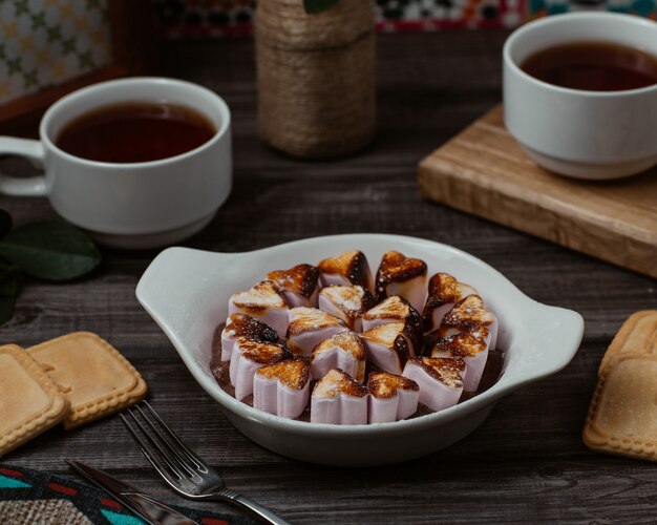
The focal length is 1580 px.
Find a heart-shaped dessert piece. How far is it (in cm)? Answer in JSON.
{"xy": [437, 380], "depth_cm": 60.7}
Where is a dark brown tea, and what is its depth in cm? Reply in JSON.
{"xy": [135, 133], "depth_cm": 77.1}
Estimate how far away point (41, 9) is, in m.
0.83
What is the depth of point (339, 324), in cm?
64.1
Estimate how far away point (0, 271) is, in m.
0.74
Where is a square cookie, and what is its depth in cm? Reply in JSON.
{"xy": [89, 376], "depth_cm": 66.8}
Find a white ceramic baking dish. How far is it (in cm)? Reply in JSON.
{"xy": [221, 275], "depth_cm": 68.2}
